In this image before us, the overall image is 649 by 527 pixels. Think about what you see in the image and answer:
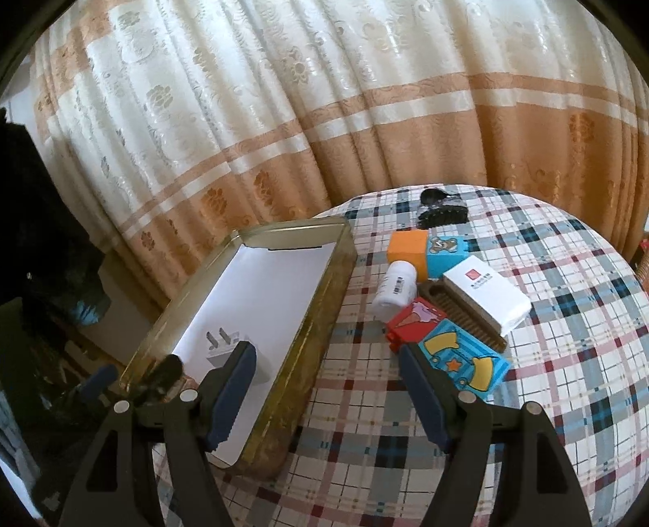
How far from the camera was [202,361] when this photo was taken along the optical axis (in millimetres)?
240

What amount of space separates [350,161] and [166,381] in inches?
17.68

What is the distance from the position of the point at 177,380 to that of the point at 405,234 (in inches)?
9.60

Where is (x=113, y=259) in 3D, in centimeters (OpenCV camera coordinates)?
(-97.3, -4.0, 85.5)

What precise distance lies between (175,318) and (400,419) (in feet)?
0.905

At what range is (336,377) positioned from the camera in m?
0.195

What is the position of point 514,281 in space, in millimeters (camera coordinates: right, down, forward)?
(184, 15, 192)

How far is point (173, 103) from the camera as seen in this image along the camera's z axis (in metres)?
0.450

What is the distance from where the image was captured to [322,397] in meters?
0.184

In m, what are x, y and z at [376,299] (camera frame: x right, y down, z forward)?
(0.044, 0.030, 0.206)

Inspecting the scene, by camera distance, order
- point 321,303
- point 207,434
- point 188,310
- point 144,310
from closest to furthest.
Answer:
point 207,434, point 321,303, point 188,310, point 144,310

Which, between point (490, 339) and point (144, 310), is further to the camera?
point (144, 310)

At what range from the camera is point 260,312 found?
27.6 cm

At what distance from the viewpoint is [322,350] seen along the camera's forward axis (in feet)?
0.705

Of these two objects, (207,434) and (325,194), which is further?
(325,194)

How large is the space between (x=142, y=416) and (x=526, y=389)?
221 millimetres

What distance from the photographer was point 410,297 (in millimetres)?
201

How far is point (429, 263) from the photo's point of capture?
0.230 metres

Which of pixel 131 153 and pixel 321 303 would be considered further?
pixel 131 153

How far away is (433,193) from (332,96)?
0.256 m

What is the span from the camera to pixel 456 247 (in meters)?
0.218

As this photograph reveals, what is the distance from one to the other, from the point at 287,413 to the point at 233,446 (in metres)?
0.064

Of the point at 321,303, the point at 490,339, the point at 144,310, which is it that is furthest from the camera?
the point at 144,310
